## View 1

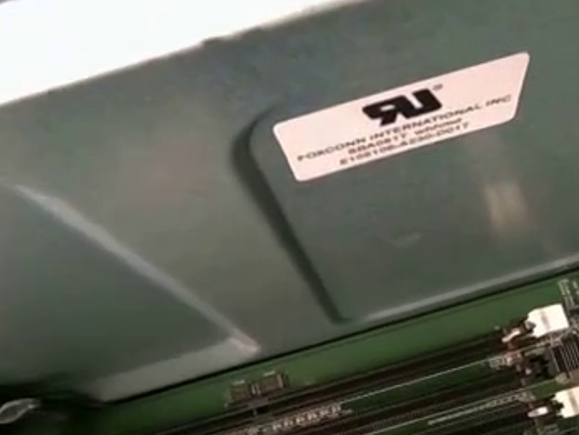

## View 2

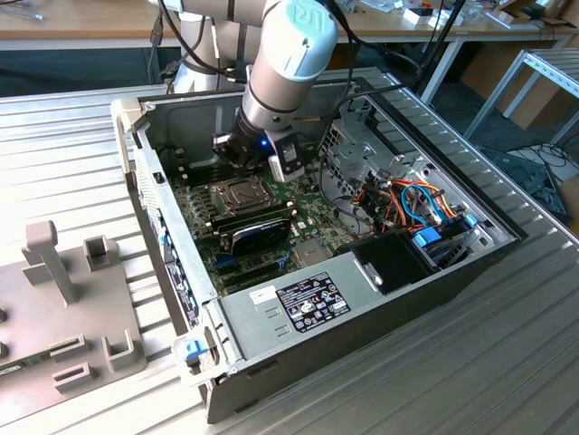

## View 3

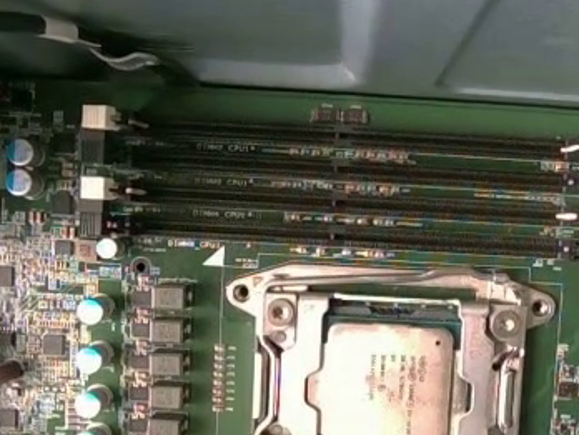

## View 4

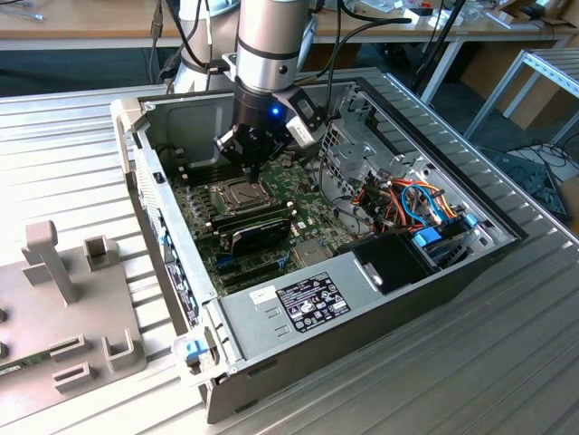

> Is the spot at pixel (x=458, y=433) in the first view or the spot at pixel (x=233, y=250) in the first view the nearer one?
the spot at pixel (x=233, y=250) in the first view
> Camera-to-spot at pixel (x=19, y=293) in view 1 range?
10.7 centimetres
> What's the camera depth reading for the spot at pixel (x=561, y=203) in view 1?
12.8 centimetres
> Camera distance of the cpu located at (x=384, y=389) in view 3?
20.0 centimetres
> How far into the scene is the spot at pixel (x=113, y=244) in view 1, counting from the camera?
9.5 centimetres
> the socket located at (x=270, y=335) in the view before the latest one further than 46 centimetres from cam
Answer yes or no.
no
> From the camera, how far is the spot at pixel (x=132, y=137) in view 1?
7.0 centimetres
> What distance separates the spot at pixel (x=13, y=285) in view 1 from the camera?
10.3 centimetres
